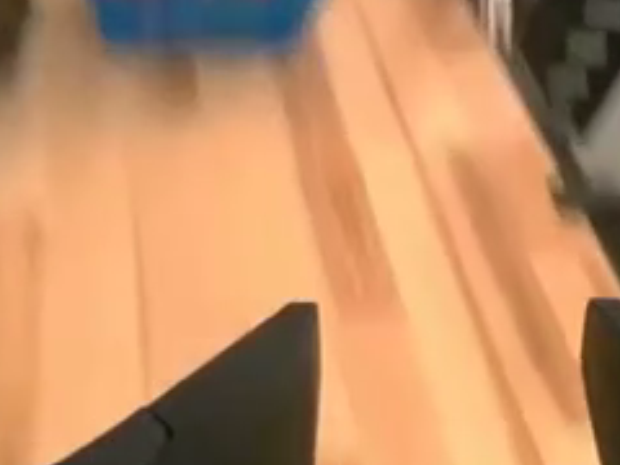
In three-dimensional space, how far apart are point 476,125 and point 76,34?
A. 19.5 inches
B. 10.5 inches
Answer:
B.
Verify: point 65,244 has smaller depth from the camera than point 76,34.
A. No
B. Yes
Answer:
B.
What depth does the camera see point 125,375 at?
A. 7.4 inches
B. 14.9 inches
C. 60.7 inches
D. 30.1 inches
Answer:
B.
